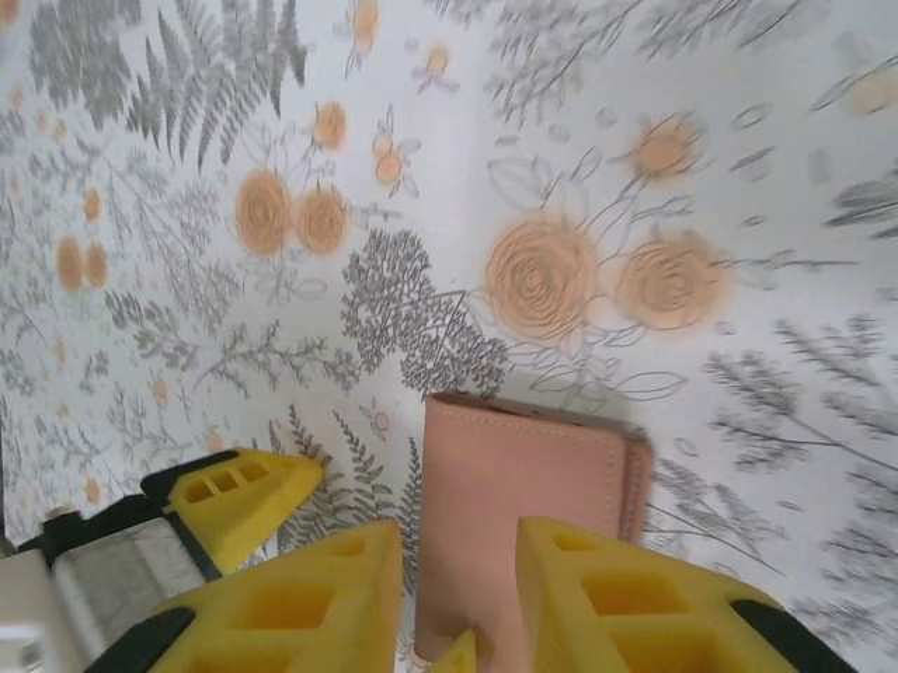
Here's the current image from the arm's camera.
[request] How far in the gripper's pointing direction does the salmon-brown leather-like card holder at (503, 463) lie beyond the fingertips? No need to be exact. Write numbers in words.
[reply] seventy-six millimetres
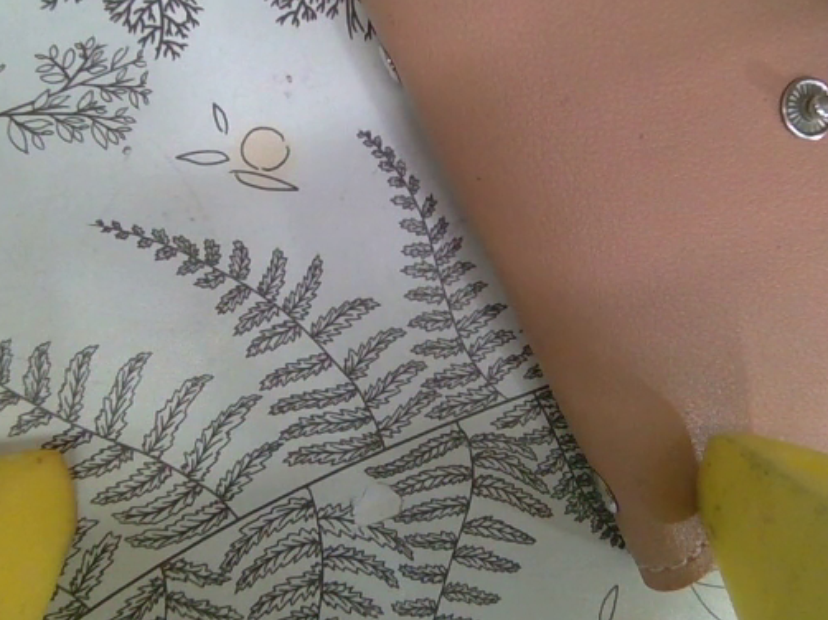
[request] How far in the gripper's pointing direction does the salmon-brown wallet lie beyond the fingertips? No need to be exact. Write numbers in words.
[reply] twenty-seven millimetres
